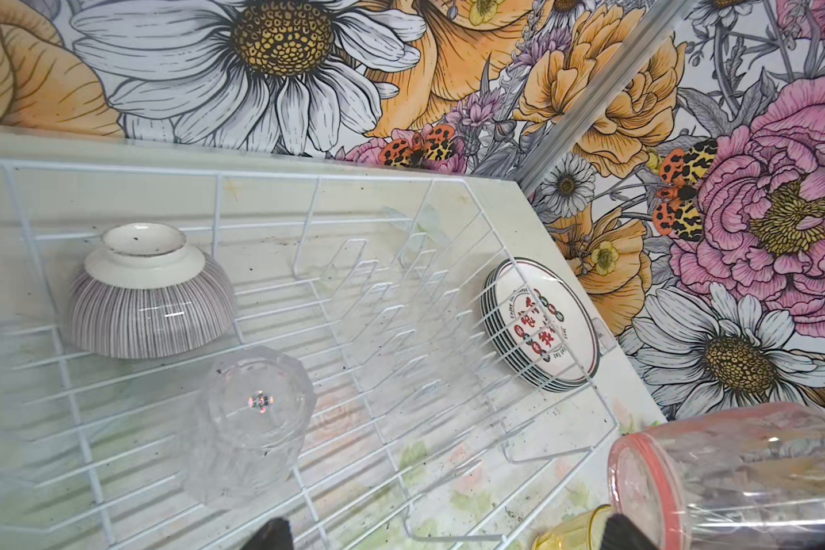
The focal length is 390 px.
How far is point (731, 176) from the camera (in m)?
0.629
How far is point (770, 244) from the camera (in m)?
0.607
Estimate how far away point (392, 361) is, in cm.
43.8
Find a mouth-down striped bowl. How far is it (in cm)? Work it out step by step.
Pixel: (148, 293)
Opposite edges: (150, 358), (156, 223)
Size in the image = sqrt((156 - 150)^2 + (358 - 223)^2) = 135 px
Real size: about 9.6 cm
Distance from the camera = focal length * real size / size in the image = 390 * 9.6 / 135 = 27.7 cm
